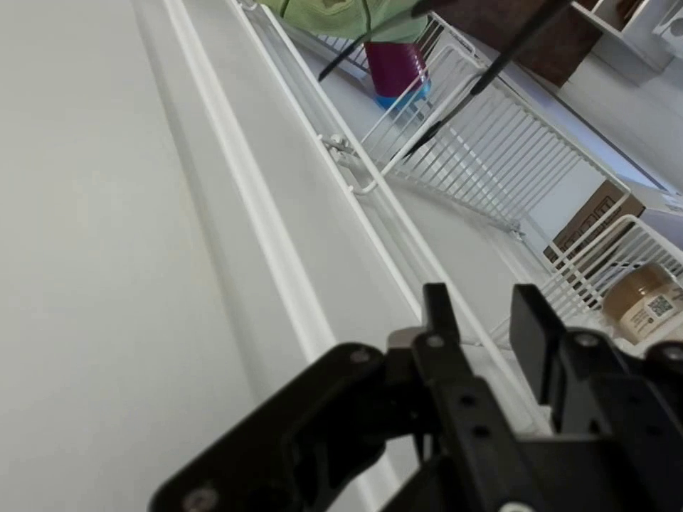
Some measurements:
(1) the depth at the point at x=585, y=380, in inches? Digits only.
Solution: 4.0
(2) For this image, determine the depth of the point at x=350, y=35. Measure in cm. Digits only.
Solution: 52.8
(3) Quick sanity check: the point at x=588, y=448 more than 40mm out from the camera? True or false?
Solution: True.
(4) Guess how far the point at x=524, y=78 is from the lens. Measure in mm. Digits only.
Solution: 1428
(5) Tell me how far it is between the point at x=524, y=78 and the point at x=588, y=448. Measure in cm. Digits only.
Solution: 151.5
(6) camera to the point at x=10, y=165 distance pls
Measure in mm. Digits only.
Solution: 217
